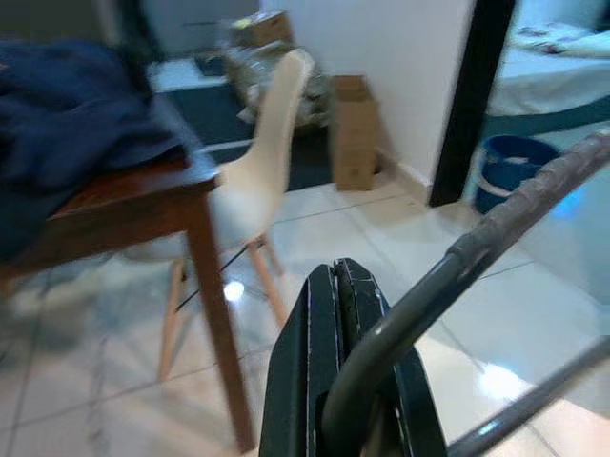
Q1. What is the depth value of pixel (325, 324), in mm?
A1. 78 millimeters

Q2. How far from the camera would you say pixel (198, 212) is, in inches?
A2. 19.1 inches

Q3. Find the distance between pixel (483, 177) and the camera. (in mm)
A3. 1431 millimeters

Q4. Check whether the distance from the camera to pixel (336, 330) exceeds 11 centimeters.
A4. no

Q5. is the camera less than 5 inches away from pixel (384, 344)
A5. yes

